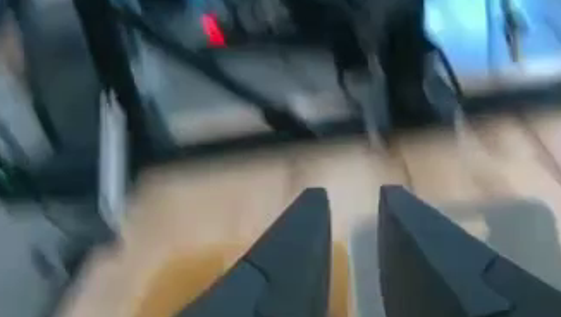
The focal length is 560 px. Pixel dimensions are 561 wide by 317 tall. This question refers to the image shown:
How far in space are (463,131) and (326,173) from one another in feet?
0.596

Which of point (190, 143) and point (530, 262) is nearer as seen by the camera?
point (530, 262)

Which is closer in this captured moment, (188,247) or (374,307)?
(374,307)

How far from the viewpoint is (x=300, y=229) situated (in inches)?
3.26

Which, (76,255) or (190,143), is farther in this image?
(190,143)

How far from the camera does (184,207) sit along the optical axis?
65.5 cm

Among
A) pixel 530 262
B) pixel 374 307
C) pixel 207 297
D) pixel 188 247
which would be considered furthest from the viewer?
pixel 188 247

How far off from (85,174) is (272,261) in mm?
777

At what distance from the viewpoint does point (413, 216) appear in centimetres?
8.9

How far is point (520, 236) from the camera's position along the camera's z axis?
1.291ft

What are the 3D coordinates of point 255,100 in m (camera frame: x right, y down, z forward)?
(-0.032, -0.077, 0.730)

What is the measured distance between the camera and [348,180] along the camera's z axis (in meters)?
0.634

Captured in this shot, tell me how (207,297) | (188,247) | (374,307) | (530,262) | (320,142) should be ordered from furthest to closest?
(320,142) > (188,247) > (530,262) > (374,307) > (207,297)

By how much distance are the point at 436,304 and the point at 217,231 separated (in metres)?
0.528

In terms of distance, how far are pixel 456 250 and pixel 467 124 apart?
25.96 inches

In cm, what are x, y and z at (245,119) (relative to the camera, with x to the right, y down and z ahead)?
(-5.1, -5.8, 82.5)

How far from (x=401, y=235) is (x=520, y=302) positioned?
0.024 meters

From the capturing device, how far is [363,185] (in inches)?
24.37

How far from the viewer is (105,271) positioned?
1.868 ft

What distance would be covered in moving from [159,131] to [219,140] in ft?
0.298

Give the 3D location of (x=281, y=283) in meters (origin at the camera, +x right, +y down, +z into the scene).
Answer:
(0.000, 0.015, 0.067)

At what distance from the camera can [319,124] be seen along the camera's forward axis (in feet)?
2.417

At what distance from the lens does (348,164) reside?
0.669 m
